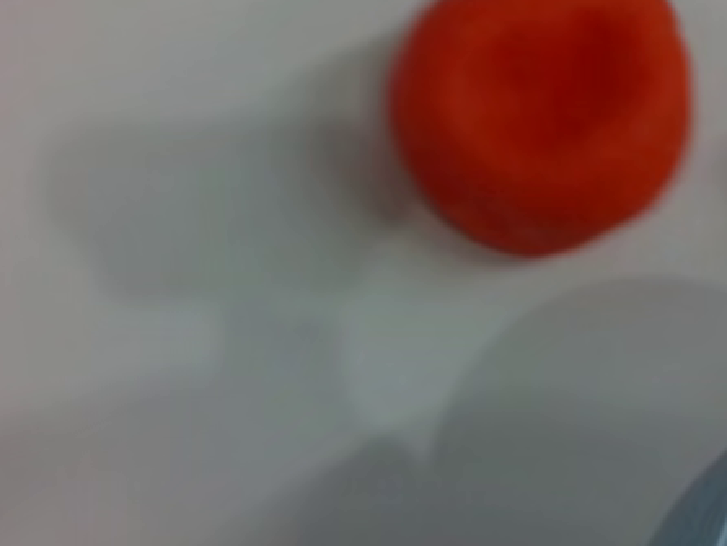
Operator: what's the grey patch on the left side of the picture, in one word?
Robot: Shadow
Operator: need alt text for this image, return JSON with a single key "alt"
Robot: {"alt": "Blurry close-up of a round red-orange object on a pale surface with grey shadows"}
Operator: How far does the point at [427, 268] lie from the point of view of this shot? (Unit: inches)
Robot: approx. 11.3 in
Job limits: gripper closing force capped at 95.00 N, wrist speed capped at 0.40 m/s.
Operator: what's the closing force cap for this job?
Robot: 95.00 N
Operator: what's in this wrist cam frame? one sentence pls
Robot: A blurry close-up of a rounded red-orange object with a dip in its top, sitting on a pale surface with soft grey shadows and a bluish-grey edge in the bottom right corner.
Operator: Range to the point at [277, 276]? (Unit: inches)
Robot: approx. 11.1 in
Operator: Tell me the distance from the camera to the red-orange hollow fruit toy at [543, 100]. (Unit: inches)
Robot: approx. 10.0 in
